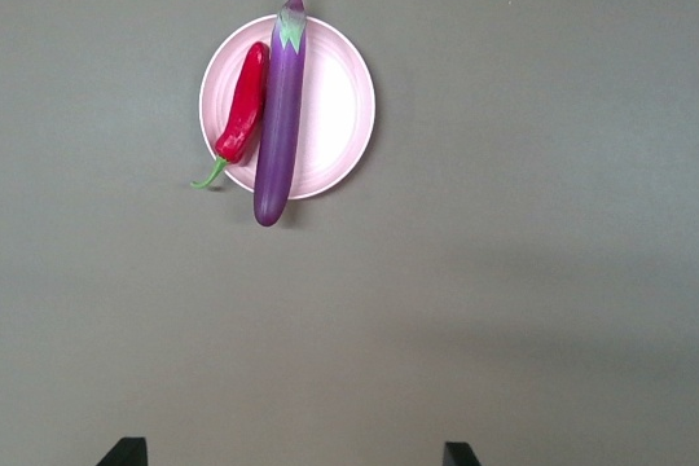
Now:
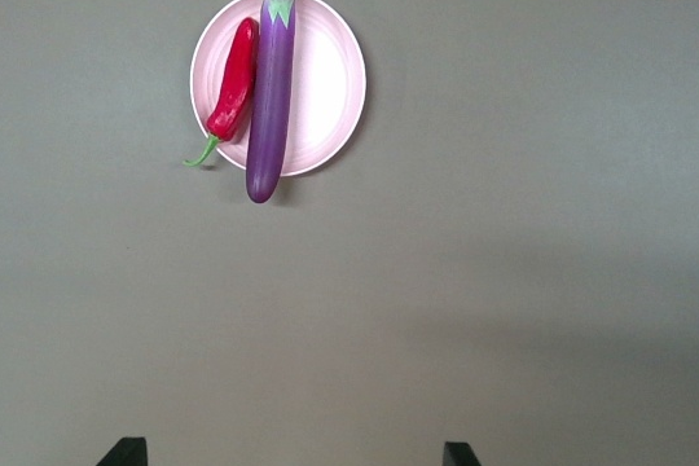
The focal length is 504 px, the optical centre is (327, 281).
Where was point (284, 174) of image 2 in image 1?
[291, 197]
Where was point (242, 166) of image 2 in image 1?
[250, 189]
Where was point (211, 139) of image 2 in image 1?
[219, 161]
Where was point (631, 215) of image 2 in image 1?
[637, 243]
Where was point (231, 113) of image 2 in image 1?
[239, 136]
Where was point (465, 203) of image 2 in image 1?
[472, 229]
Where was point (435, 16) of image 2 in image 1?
[445, 43]
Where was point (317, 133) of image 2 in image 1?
[326, 157]
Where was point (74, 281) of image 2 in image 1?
[78, 298]
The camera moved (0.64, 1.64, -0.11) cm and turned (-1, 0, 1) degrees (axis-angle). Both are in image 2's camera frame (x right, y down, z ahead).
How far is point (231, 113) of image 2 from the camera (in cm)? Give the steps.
Match in image 1: (239, 136)
Lens distortion: small
Corrected for the turn = (239, 136) rotated by (1, 0, -1) degrees = (236, 128)
Parallax in y = 128 - 113 = 15 px
Pixels from centre = 128 - 281 = -153 px
Depth = (focal length * move down - pixels from centre * move ahead) / parallax = (504 * 1.64 - (-153) * (-0.11)) / 15 = (826.56 - 16.83) / 15 = 809.73 / 15 = 54.0 cm
